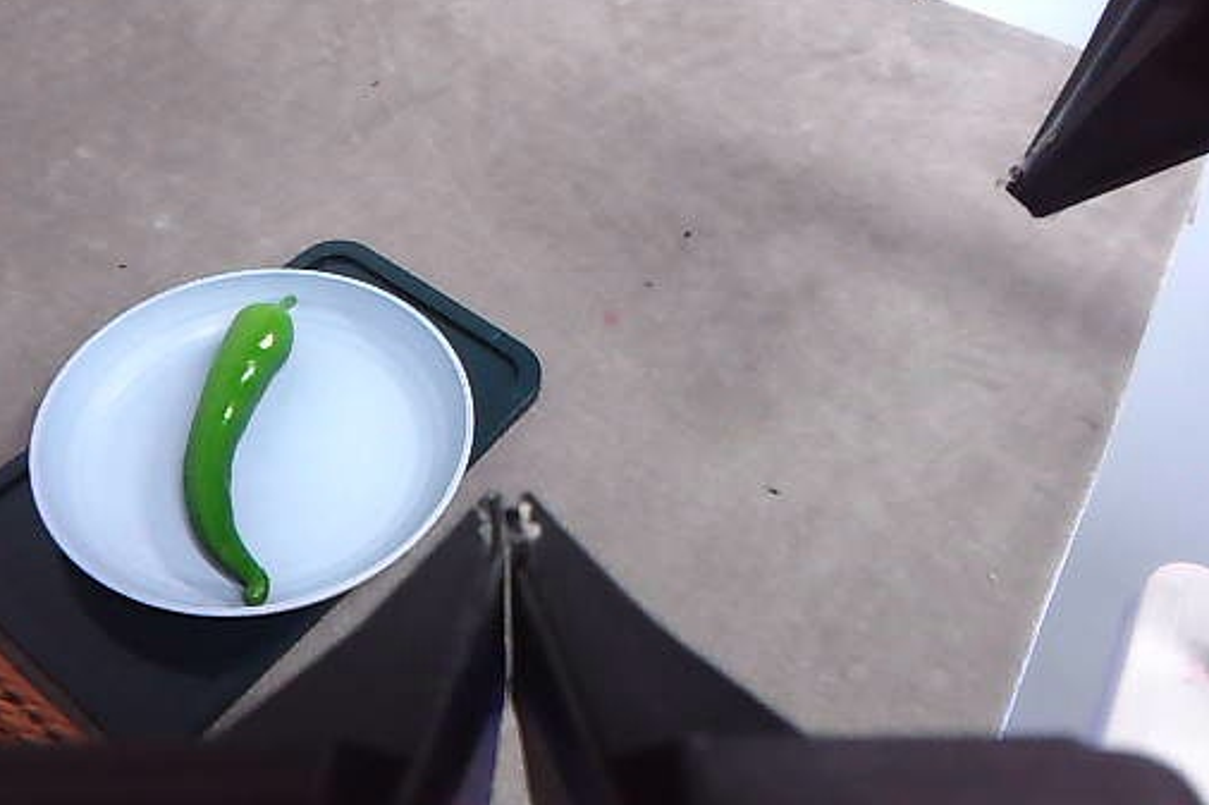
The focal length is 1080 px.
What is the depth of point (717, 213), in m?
0.678
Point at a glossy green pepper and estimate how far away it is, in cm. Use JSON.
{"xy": [259, 340], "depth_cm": 54.8}
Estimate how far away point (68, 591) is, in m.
0.473
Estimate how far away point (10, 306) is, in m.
0.590
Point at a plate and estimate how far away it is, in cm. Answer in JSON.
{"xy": [354, 447], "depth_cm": 53.4}
